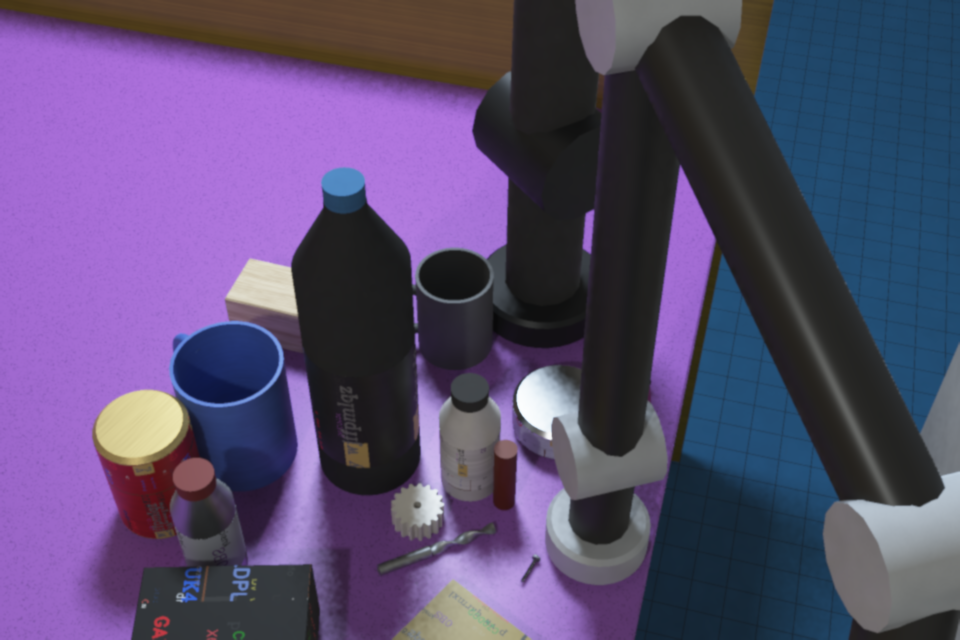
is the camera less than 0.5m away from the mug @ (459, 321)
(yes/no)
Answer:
no
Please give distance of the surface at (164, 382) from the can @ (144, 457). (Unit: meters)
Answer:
~0.201m
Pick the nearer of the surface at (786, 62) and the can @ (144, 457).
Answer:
the can @ (144, 457)
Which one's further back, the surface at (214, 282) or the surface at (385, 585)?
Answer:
the surface at (214, 282)
